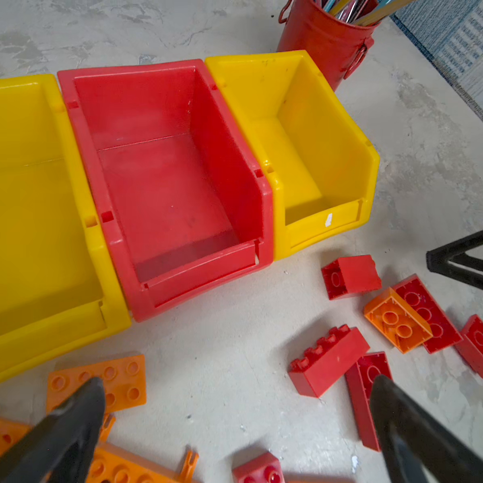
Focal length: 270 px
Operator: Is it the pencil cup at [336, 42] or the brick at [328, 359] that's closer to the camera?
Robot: The brick, by the look of it.
